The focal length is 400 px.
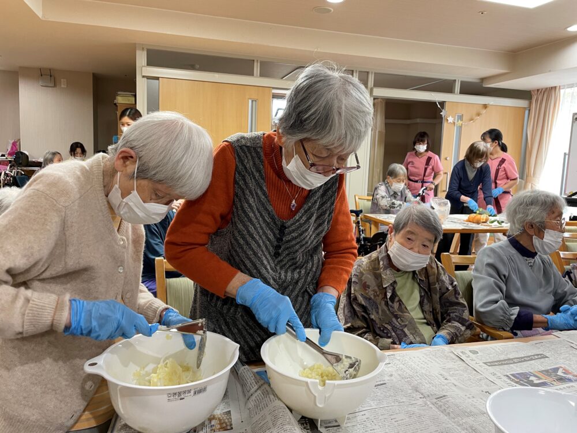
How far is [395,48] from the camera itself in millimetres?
5340

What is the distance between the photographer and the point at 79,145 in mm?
5664

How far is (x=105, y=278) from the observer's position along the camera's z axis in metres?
0.96

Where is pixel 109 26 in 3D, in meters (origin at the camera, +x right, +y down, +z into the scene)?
(-1.92, -2.05, 4.34)

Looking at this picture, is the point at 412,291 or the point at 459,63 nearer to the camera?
the point at 412,291

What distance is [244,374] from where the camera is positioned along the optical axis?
3.29 ft

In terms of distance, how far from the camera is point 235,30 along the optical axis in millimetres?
4734

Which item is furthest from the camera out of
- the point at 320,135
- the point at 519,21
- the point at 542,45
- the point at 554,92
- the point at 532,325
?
the point at 554,92

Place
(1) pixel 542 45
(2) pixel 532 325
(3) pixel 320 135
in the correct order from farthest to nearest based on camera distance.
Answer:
(1) pixel 542 45 > (2) pixel 532 325 > (3) pixel 320 135

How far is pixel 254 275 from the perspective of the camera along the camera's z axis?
1090 mm

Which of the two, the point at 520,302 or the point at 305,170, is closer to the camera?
the point at 305,170

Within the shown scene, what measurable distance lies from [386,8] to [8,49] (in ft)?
17.4

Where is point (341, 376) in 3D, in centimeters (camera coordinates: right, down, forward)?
(13, 38, 97)

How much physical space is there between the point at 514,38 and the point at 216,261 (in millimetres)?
5621

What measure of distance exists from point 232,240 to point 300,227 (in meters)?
0.19

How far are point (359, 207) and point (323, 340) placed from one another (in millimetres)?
4288

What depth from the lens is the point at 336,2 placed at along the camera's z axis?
3.98 m

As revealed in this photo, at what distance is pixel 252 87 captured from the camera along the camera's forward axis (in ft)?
18.3

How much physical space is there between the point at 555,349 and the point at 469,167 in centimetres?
346

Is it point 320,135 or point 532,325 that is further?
point 532,325

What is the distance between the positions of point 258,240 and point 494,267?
131cm

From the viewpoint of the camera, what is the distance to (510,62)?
5852 mm

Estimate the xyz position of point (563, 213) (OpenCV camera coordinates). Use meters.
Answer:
(1.33, -0.02, 1.95)
